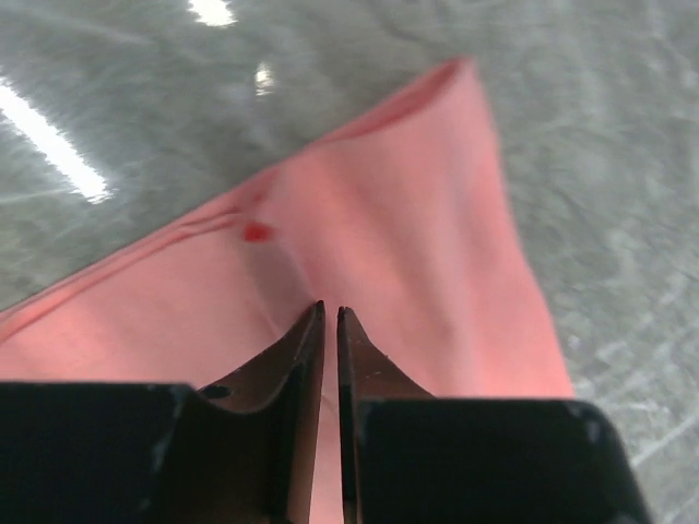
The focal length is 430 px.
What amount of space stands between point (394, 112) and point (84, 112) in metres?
0.10

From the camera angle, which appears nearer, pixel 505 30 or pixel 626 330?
pixel 505 30

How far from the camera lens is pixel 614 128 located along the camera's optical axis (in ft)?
0.59

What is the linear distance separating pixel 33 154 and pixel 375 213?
4.25 inches

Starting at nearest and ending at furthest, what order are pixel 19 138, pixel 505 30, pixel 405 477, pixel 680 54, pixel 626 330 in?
pixel 405 477 → pixel 19 138 → pixel 505 30 → pixel 680 54 → pixel 626 330

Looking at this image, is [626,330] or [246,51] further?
[626,330]

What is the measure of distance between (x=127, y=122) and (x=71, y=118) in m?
0.01

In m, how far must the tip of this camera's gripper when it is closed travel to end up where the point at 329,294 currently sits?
0.02

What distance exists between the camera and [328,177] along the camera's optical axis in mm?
149

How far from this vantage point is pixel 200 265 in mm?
150

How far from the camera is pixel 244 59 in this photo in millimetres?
129

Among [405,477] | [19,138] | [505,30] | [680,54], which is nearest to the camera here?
[405,477]

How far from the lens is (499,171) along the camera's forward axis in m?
0.17

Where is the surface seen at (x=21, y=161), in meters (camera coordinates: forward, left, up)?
(0.123, 0.095, 0.030)

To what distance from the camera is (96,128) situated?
0.12 meters

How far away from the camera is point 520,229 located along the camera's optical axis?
0.609ft

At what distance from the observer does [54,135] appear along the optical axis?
0.12m

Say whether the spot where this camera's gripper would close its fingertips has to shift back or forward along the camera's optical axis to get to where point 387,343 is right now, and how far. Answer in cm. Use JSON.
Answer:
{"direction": "forward", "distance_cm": 3.2}

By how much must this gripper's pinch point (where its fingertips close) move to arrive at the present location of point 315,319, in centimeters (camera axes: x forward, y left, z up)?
(-2.1, 0.4, 0.1)

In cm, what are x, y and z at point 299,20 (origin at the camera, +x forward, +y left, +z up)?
(12.9, 1.5, 7.4)

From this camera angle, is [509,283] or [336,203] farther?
[509,283]

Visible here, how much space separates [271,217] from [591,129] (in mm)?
136

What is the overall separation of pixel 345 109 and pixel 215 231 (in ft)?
0.20

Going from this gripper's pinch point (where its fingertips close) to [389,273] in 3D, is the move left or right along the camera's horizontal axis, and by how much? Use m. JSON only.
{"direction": "right", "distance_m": 0.022}

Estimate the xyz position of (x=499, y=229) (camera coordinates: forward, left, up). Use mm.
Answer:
(181, -64, 15)

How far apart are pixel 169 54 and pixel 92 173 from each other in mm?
43

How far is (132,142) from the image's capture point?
0.13m
